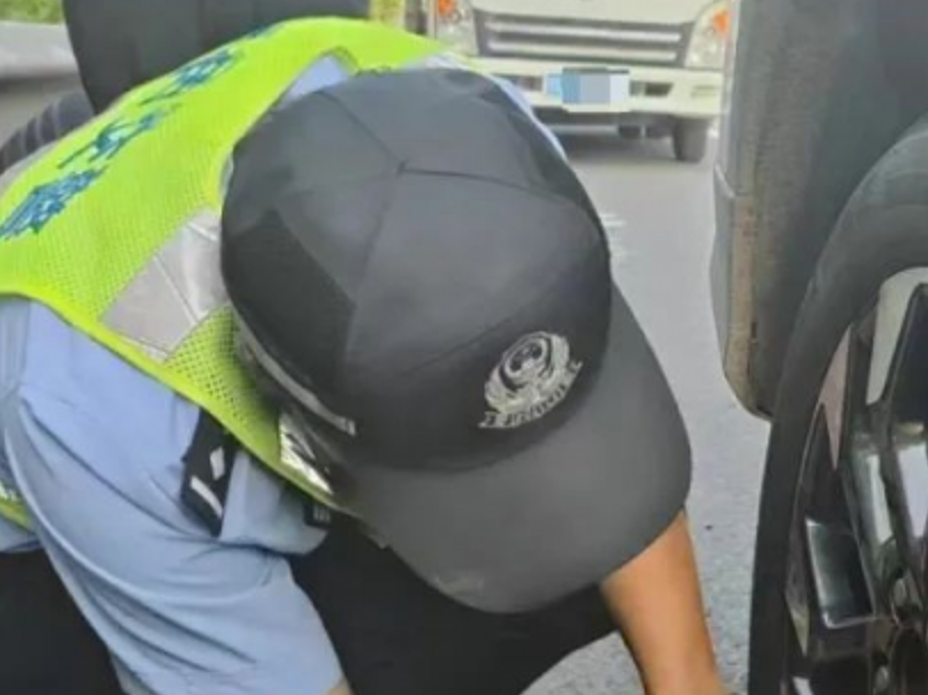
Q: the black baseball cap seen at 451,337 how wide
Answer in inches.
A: 8.0 in
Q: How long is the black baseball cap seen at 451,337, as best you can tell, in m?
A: 0.307 m
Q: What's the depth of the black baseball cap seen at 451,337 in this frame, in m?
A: 1.462 m
